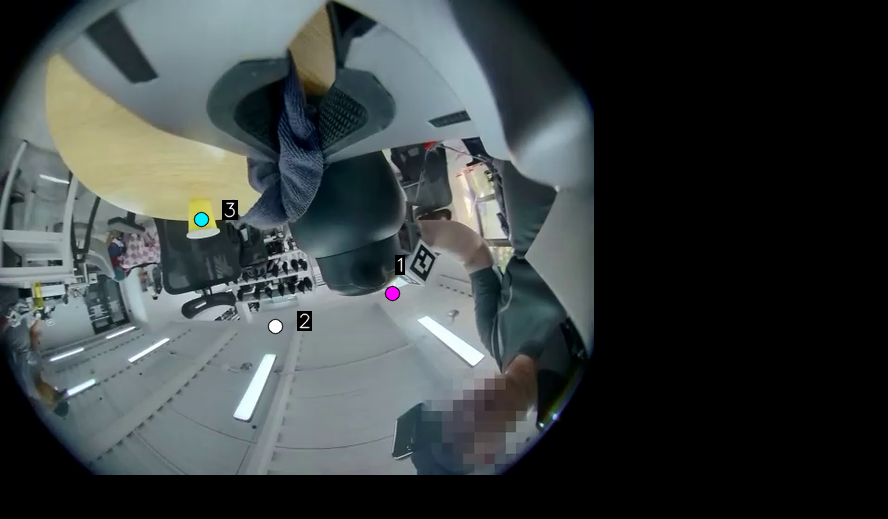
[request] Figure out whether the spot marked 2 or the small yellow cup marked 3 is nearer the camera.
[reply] The small yellow cup marked 3
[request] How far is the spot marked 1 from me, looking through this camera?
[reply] 2.81 m
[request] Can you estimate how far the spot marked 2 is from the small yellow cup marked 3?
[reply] 3.81 m
